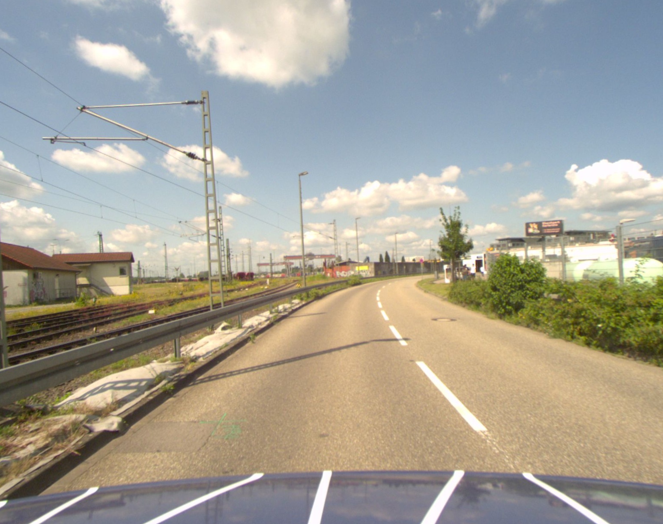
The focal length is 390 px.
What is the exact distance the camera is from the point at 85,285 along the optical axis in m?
53.3

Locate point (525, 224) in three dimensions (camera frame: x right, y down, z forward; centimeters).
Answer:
(1717, -329, 3481)

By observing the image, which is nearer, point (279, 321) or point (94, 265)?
point (279, 321)

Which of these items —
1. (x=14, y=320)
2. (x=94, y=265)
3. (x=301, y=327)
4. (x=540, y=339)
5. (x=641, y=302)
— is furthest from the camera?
(x=94, y=265)

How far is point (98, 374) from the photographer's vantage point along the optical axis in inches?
175

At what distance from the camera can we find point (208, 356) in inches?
306

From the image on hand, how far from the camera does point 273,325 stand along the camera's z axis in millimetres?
12021

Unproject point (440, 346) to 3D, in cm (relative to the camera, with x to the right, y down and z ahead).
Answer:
(240, 187, 854)

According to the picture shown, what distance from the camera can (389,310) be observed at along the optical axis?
54.6 ft

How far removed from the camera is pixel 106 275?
54.3m

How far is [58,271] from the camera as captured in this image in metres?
42.7

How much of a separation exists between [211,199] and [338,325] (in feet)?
18.1

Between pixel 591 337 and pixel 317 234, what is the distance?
37.3 meters

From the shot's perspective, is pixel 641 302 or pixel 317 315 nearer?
pixel 641 302

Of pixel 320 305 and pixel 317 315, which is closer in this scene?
pixel 317 315

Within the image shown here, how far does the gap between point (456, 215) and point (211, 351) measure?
25.0 meters

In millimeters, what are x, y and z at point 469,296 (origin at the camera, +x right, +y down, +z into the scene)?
(5298, 1341, 15066)

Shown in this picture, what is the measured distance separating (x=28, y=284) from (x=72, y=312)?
13349mm

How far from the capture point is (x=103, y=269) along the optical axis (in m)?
54.2

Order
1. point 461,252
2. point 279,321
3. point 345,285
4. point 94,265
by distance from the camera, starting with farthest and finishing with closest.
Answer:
point 94,265 → point 345,285 → point 461,252 → point 279,321

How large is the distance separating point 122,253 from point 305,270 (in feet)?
118

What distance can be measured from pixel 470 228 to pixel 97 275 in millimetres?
49626

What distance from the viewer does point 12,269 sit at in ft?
113
